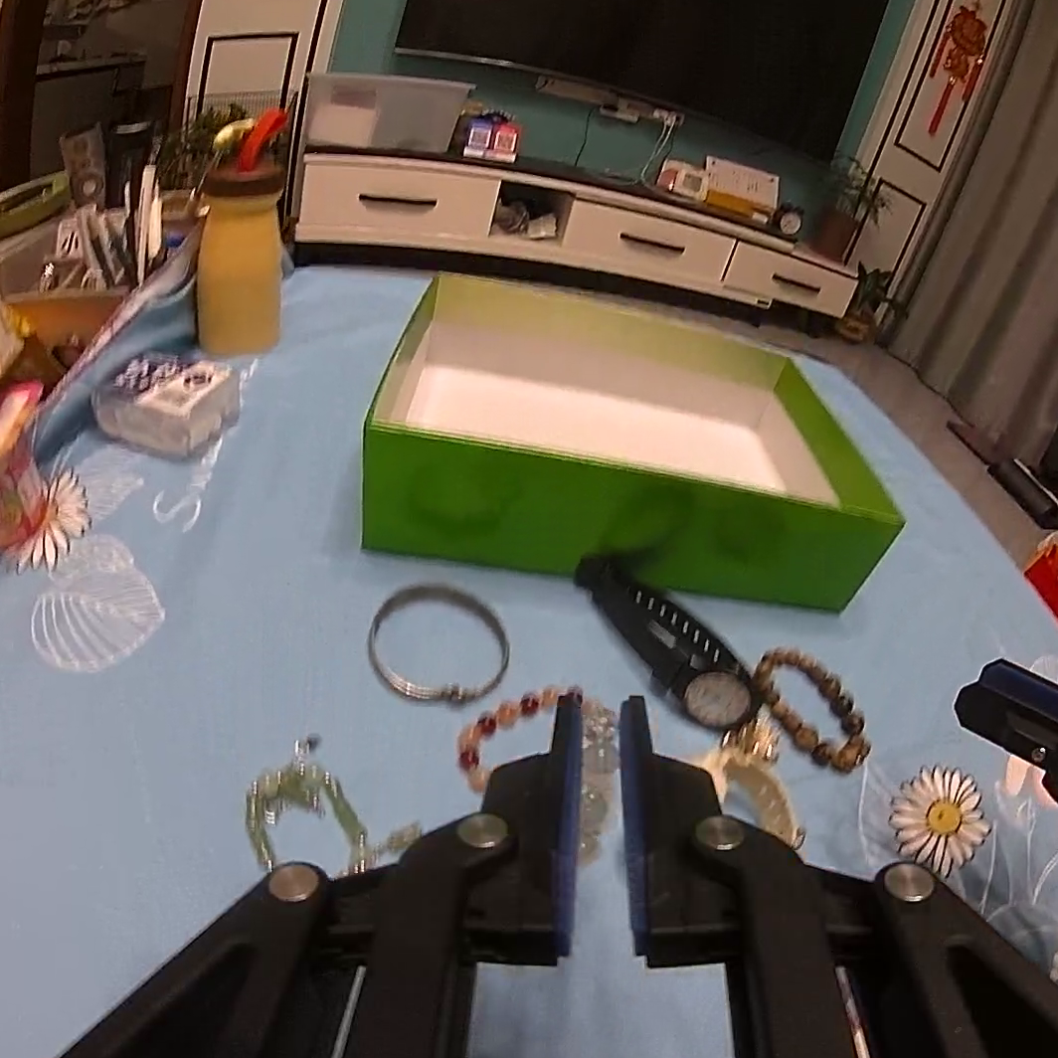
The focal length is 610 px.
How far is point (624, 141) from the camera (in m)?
1.83
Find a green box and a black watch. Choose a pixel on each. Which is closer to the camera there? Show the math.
Green box: at (538, 428), depth ≈ 40.2 cm
Black watch: at (693, 665), depth ≈ 25.6 cm
Depths: 25.6 < 40.2
Closer: black watch
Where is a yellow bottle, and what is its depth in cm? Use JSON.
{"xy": [240, 248], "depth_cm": 33.4}
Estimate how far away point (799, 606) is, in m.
0.34
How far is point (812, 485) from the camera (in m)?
0.40
